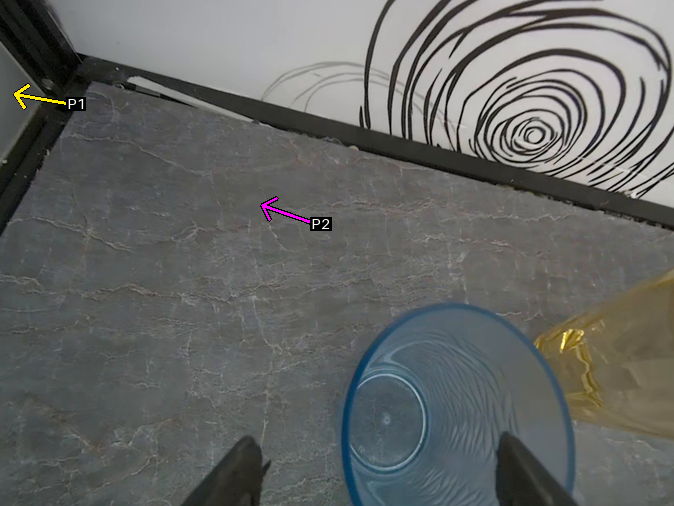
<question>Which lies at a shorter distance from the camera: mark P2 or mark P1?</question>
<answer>Mark P2</answer>
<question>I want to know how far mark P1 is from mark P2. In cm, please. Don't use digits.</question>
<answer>Twenty-four centimetres</answer>
